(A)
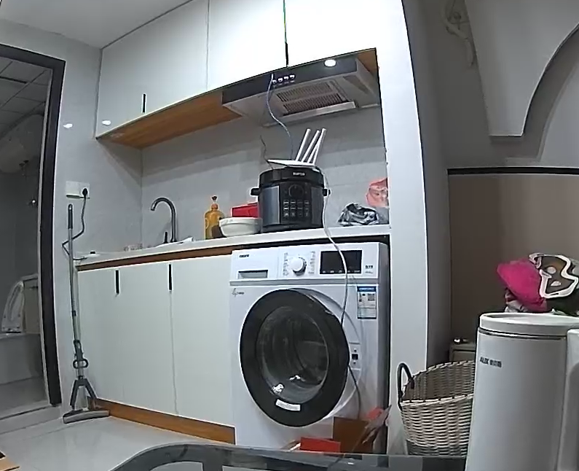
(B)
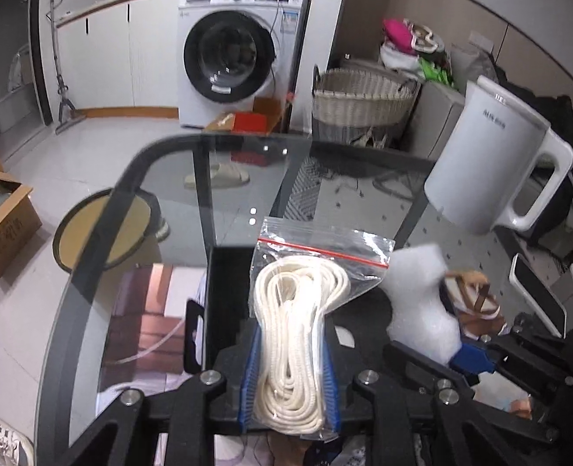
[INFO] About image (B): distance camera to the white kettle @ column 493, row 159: 28cm
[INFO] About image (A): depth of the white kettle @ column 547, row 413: 36cm
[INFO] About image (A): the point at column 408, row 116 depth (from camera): 150cm
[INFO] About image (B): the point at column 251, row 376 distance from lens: 8cm
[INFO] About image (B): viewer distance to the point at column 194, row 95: 122cm
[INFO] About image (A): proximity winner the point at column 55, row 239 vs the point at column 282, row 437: the point at column 282, row 437
